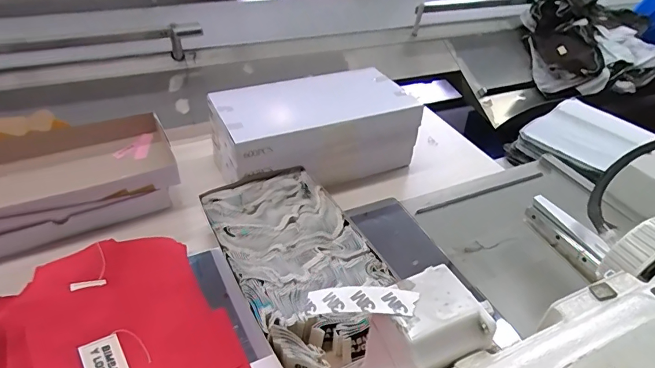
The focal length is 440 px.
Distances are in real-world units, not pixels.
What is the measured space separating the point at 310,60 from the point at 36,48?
665mm

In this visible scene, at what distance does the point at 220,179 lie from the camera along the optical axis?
690 mm

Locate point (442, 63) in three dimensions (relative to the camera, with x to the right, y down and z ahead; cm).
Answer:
(37.5, -39.0, 141.7)

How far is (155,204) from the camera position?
62.8 cm

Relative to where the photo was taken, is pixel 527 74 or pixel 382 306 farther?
pixel 527 74

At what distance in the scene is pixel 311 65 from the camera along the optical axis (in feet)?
4.170

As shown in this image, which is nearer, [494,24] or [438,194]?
[438,194]

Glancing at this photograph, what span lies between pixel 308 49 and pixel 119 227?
0.815m

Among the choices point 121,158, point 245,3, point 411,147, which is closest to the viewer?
point 121,158

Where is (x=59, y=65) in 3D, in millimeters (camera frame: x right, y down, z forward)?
(-627, -277, 1020)

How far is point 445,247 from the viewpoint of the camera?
0.599m

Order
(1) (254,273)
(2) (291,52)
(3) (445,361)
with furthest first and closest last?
(2) (291,52)
(1) (254,273)
(3) (445,361)

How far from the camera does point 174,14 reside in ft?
4.640

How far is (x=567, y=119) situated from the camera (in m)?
1.026

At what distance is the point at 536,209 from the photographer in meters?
0.580

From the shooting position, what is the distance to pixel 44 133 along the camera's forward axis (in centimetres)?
65.2

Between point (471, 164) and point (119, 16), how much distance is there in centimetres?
115.2

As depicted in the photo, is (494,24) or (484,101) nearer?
(484,101)

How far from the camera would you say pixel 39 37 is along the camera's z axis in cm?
100.3

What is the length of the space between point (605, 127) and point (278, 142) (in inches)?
32.90

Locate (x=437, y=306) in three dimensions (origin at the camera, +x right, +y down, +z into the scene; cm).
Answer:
(5.5, 6.1, 21.6)

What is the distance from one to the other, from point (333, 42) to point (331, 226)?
865mm

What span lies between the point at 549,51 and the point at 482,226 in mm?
1072
